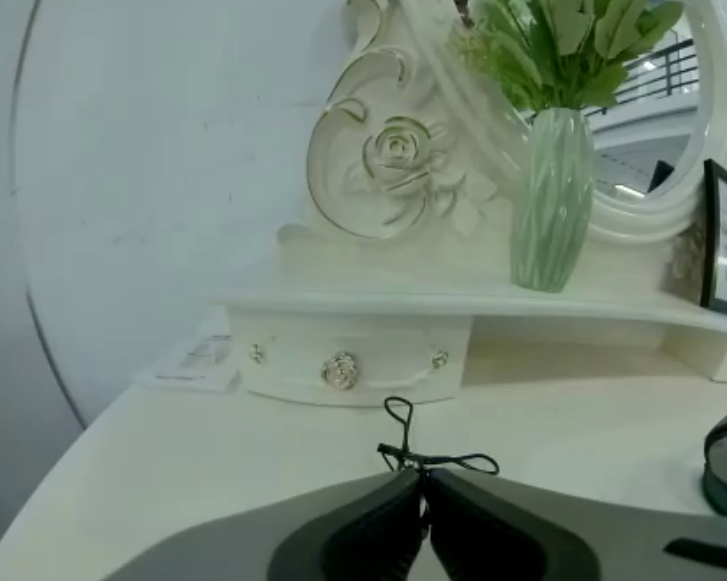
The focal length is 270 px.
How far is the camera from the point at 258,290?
0.544 ft

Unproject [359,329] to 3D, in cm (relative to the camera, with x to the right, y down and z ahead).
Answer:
(-0.3, 2.4, 16.7)

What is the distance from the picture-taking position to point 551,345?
0.273m

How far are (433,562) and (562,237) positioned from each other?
0.677 ft

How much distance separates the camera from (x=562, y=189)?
0.139 m

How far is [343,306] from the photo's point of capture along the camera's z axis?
0.151m

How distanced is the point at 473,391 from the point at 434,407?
1.70 inches

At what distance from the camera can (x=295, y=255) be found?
27.9 cm

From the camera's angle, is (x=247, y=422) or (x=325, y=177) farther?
(x=325, y=177)

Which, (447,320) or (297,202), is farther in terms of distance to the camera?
(297,202)

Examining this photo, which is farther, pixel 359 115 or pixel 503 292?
pixel 359 115

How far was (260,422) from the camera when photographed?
6.73 inches

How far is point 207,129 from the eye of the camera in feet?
0.980

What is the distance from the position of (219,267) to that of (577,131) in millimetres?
384

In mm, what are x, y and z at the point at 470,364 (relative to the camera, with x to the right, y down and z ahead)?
(104, 71, 238)

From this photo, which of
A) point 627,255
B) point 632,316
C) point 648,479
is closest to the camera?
point 648,479

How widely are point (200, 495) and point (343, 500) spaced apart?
0.355 ft

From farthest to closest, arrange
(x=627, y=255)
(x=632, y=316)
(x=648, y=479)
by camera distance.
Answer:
(x=627, y=255)
(x=632, y=316)
(x=648, y=479)

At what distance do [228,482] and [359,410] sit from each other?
98mm

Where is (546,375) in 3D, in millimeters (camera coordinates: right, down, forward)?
(180, 79, 214)

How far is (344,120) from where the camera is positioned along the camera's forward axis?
0.790ft

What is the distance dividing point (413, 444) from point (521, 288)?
13.3 centimetres

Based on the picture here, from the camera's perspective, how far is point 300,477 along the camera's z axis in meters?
0.127
